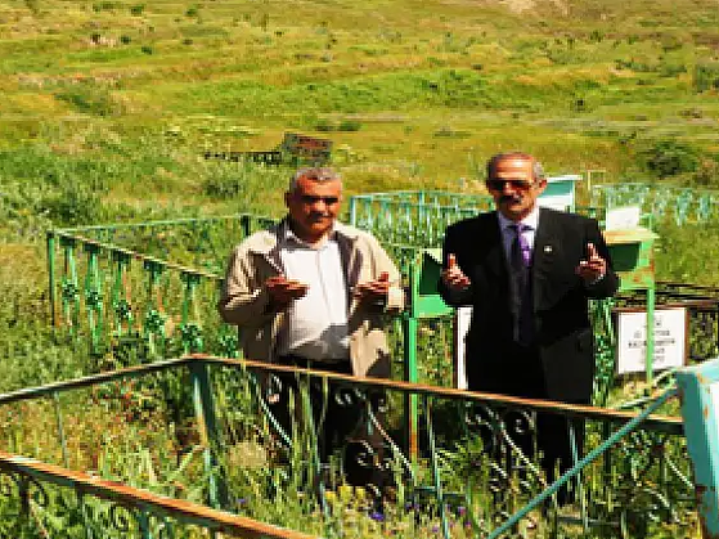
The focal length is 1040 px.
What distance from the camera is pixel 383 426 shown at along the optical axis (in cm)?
449

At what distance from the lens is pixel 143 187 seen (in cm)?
1688

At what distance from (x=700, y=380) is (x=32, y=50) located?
53.9 meters

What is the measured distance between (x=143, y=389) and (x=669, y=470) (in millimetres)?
3140

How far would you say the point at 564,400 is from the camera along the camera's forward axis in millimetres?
4457

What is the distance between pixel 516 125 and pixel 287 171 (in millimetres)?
18895

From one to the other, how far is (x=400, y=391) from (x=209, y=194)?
46.9ft

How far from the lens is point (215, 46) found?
5647 cm

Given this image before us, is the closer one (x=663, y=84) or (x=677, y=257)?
(x=677, y=257)

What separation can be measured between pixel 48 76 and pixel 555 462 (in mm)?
40097

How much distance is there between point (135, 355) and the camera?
7.00m

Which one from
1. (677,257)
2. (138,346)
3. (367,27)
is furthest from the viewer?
(367,27)

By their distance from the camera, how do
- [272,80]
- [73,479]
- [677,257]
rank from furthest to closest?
[272,80], [677,257], [73,479]

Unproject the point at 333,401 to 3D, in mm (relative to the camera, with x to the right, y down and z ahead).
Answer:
(-112, 557, 4434)

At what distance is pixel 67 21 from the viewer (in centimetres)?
5896

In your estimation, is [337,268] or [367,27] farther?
[367,27]

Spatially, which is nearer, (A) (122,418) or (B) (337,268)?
(B) (337,268)

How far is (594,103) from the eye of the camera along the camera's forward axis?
49893 mm

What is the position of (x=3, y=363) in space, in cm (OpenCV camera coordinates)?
(-229, 61, 657)

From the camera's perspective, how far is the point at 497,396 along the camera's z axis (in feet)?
10.9

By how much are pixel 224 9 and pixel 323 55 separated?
22631 millimetres

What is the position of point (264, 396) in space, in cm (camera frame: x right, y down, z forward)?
(-42, 55, 455)

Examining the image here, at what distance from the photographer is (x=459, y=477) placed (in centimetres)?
426
